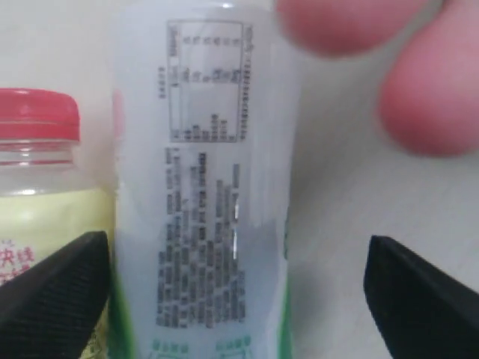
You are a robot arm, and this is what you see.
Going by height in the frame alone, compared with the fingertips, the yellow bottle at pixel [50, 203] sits higher.
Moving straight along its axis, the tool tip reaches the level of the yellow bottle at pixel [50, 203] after 1.0 cm.
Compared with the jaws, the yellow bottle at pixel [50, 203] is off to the left.
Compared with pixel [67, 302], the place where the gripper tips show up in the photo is higher.
